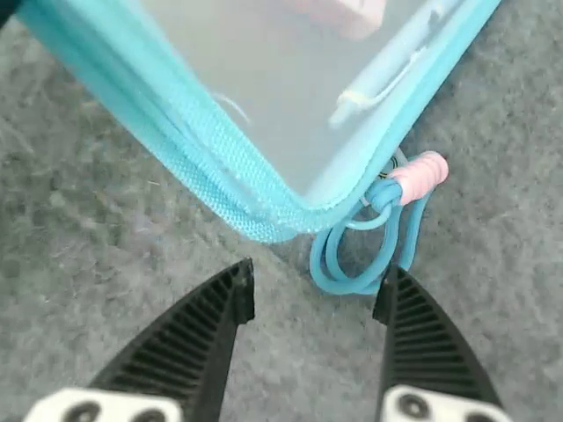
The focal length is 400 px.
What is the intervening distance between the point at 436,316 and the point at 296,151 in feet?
0.379

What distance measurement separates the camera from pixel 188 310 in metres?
0.103

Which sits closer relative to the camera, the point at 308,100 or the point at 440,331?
the point at 440,331

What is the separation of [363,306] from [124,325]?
11.8 cm

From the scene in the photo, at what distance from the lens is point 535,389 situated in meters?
0.213

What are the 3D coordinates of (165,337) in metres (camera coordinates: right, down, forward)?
(-0.029, 0.030, 0.094)

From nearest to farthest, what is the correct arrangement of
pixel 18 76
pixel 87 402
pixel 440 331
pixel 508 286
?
pixel 87 402 < pixel 440 331 < pixel 18 76 < pixel 508 286

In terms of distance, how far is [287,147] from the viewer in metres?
0.198

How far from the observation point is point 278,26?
0.198m

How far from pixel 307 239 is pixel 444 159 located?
8.1 centimetres

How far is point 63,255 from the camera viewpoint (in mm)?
188

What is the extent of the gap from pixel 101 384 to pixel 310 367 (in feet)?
0.452

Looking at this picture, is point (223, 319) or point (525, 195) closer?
point (223, 319)

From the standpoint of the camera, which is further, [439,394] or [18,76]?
[18,76]

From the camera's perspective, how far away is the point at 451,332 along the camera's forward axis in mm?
98

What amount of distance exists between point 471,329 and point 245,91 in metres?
0.169

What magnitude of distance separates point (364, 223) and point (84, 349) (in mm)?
147

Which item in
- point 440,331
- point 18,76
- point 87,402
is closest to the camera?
point 87,402

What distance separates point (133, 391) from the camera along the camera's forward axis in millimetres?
78

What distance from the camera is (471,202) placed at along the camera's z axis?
210 millimetres

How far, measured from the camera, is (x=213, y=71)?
192 millimetres

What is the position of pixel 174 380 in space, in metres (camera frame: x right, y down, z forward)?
(-0.024, 0.035, 0.083)

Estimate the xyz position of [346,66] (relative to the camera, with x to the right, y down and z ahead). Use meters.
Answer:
(0.029, -0.074, 0.203)
